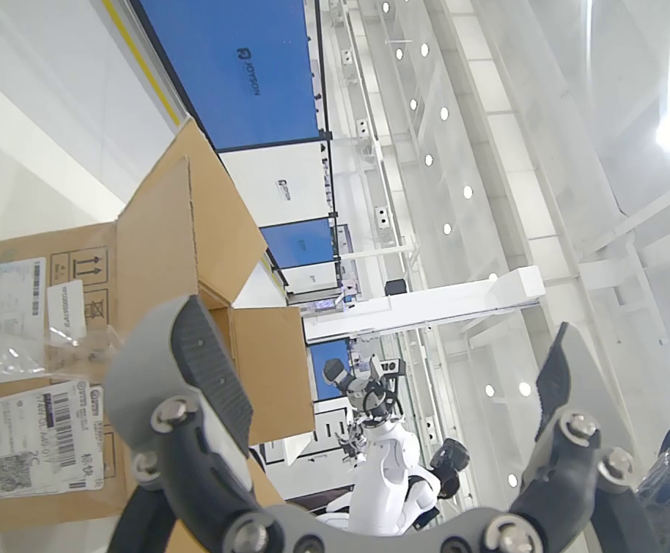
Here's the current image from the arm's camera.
- further back: the box near (27,388) or the spot at pixel (94,213): spot at pixel (94,213)
- camera depth of the spot at pixel (146,444) (millimeters): 79
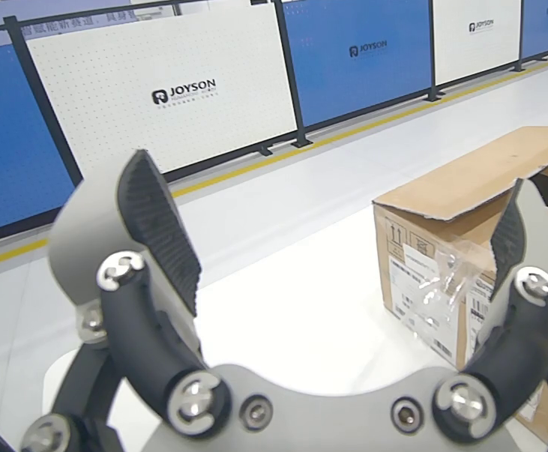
- further back: the spot at pixel (389,88) or the spot at pixel (139,41): spot at pixel (389,88)
- camera depth of the spot at pixel (309,192) (millimeters): 2081
